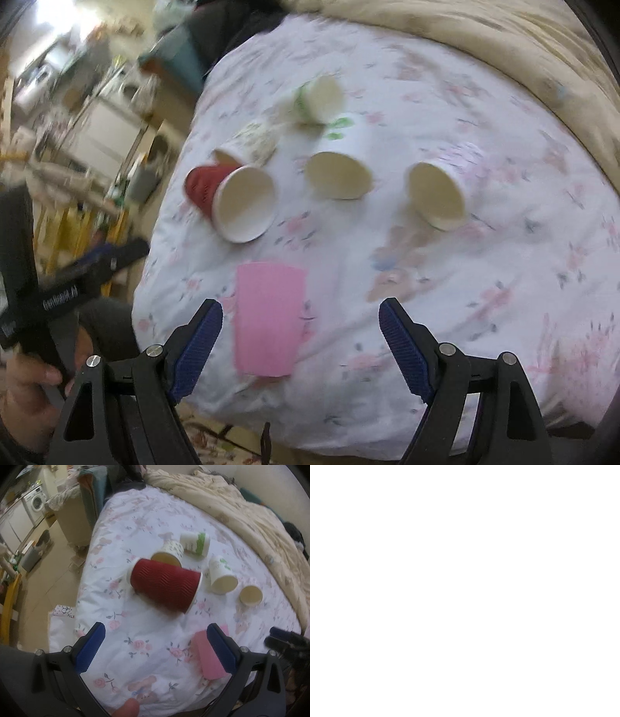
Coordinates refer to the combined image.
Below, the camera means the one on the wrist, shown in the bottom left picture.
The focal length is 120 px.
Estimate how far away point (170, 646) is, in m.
0.205
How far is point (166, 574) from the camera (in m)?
0.199
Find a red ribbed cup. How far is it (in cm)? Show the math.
Position in the image: (164, 585)
Opposite edges: (130, 575), (195, 594)
Size in pixels = √((195 − 130)² + (594 − 575)²) = 68 px
Real size ≈ 11.9 cm
Depth = focal length × real size / size in pixels = 120 × 11.9 / 68 = 21.0 cm
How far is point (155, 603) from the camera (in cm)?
24.3
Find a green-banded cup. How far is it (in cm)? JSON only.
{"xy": [195, 543], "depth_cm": 29.0}
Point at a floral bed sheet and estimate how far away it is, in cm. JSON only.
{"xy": [147, 517], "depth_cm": 38.5}
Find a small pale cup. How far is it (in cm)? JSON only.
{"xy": [251, 596], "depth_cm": 25.1}
